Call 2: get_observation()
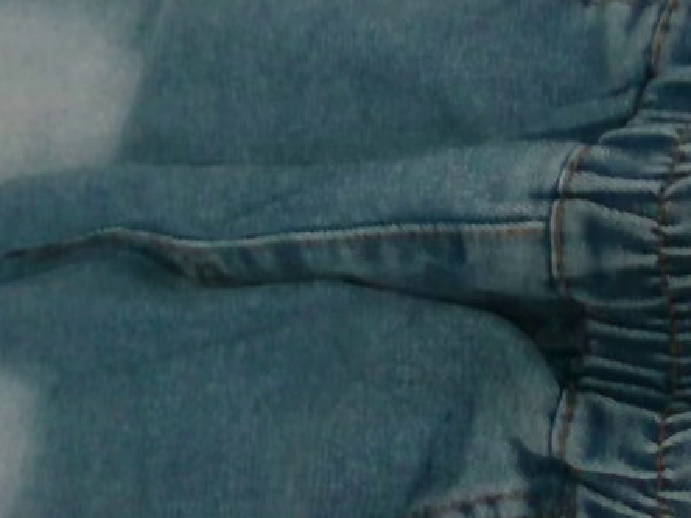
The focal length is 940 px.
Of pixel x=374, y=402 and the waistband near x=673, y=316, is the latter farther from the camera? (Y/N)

N.

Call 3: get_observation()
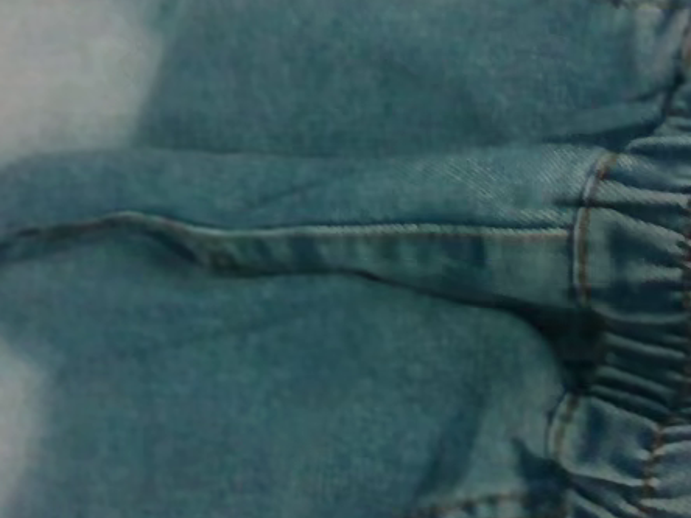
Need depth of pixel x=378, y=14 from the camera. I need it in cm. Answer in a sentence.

It's roughly 30.0 cm from the lens.

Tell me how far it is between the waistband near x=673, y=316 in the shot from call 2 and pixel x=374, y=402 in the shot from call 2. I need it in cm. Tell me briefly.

Just about 8.3 cm.

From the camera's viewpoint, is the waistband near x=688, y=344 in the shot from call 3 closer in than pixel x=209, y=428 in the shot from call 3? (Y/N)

Y.

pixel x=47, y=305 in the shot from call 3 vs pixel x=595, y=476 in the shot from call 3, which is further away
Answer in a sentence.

The farther one is pixel x=47, y=305 in the shot from call 3.

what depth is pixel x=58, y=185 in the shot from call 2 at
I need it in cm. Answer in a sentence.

Its depth is about 31.8 cm.

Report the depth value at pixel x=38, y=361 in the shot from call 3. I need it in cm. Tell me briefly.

Looks like 33.2 cm.

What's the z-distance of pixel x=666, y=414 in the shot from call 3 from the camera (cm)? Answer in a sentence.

It's about 21.0 cm away.

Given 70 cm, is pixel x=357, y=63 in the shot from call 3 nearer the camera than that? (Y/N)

Y.

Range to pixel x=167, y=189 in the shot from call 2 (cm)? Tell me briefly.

Maybe 29.3 cm.

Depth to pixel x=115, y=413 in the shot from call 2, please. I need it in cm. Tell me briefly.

About 30.8 cm from the camera.

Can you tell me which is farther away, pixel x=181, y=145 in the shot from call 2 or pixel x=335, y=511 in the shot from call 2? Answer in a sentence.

That would be pixel x=181, y=145 in the shot from call 2.

